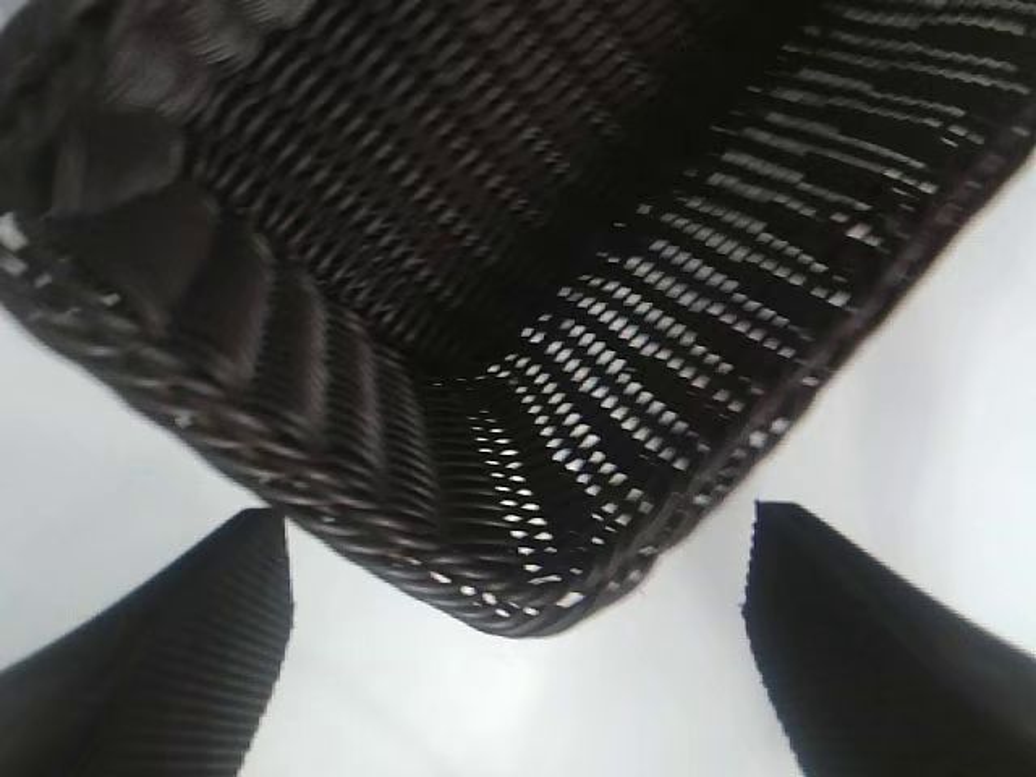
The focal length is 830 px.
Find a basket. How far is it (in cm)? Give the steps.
Position in the image: (407, 552)
Opposite edges: (15, 318), (884, 318)
Apparent size = 884 - 15 = 869 px
Actual size ~ 21.1 cm
Distance from the camera = focal length * actual size / apparent size = 830 * 21.1 / 869 = 20.2 cm
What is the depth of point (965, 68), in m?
0.27
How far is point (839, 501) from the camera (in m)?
0.39
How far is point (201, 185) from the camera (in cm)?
24.9
